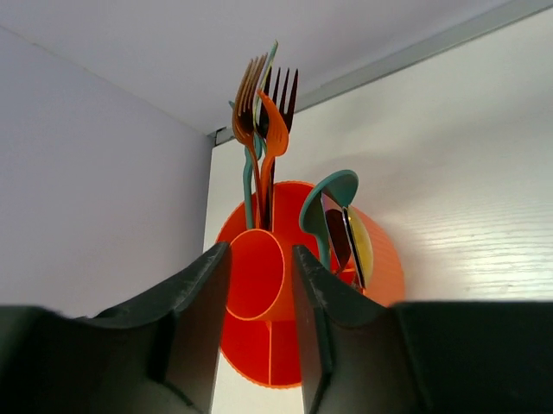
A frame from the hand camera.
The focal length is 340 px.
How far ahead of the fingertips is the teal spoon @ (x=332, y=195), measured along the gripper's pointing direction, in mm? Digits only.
43
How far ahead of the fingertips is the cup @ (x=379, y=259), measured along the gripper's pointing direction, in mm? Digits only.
39
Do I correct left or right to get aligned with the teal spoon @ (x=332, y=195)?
right
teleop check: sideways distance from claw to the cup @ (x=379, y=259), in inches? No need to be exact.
3 right
